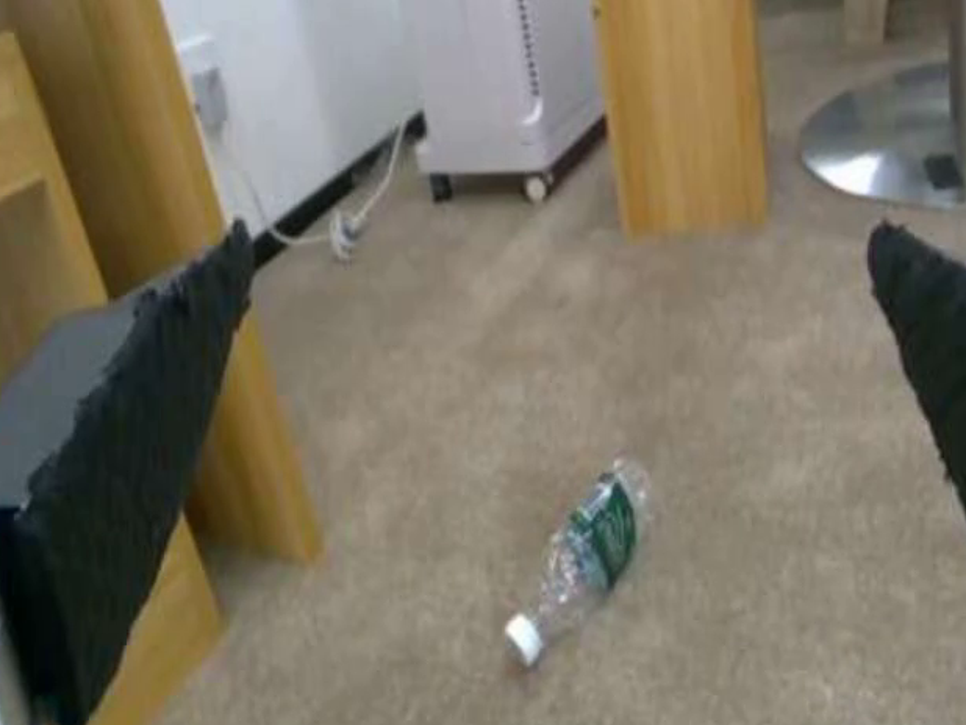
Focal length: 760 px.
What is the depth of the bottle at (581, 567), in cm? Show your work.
Actual size ≈ 6.7 cm
Edges: (550, 544), (612, 590)
Size in pixels = √((612 - 550)² + (590 - 544)²) = 77 px
Depth = focal length · actual size / size in pixels = 760 · 6.7 / 77 = 66.1 cm
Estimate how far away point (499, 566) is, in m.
0.767
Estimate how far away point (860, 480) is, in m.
0.727
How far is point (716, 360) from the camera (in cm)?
94.0
